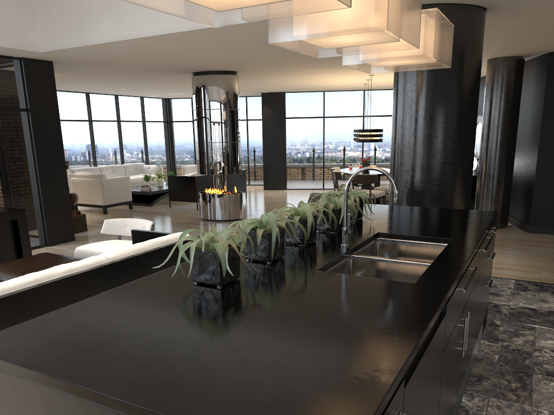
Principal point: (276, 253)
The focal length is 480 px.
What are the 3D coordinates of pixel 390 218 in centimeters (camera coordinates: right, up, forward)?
(78, 24, 329)

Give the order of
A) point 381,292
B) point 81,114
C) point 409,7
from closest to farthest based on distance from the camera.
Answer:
1. point 381,292
2. point 409,7
3. point 81,114

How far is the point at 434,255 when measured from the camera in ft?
8.88

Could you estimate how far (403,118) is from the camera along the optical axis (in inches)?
179

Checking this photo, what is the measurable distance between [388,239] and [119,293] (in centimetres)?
162

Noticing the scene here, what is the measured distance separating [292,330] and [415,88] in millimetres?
3682

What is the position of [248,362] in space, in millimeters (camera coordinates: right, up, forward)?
(-76, -289, 1259)

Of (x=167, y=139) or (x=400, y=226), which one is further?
(x=167, y=139)

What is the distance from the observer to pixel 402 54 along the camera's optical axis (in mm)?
2731

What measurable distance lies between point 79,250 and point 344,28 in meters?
4.34

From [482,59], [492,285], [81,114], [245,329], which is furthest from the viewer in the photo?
[81,114]

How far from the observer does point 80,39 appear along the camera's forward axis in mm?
5942

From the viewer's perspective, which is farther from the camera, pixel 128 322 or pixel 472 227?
pixel 472 227

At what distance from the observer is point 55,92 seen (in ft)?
23.6

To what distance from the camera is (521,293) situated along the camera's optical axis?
168 inches

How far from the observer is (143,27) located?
544 centimetres

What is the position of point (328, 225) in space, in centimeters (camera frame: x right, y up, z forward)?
(31, 17, 284)

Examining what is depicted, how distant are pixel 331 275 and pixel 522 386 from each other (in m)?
1.54

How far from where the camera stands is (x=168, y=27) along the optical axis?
5274 millimetres

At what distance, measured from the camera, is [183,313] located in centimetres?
161

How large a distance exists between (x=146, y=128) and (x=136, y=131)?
0.44m

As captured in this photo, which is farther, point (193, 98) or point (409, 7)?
point (193, 98)

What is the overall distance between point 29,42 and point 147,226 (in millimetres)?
3022
